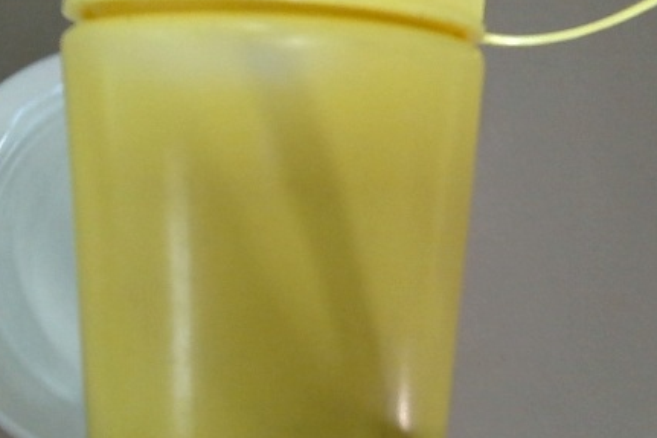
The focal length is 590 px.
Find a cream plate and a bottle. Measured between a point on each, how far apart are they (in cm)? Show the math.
Cream plate: pixel (0, 284), depth ≈ 27.5 cm
Bottle: pixel (276, 272), depth ≈ 7.4 cm
Difference across the image ≈ 14.6 cm
Depth difference = 27.5 − 7.4 = 20.1 cm
Total distance = √(difference across the image² + depth difference²) = √(14.6² + 20.1²) = 24.8 cm
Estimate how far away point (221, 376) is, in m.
0.078
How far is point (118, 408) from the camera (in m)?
0.084
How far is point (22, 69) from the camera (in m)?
0.264
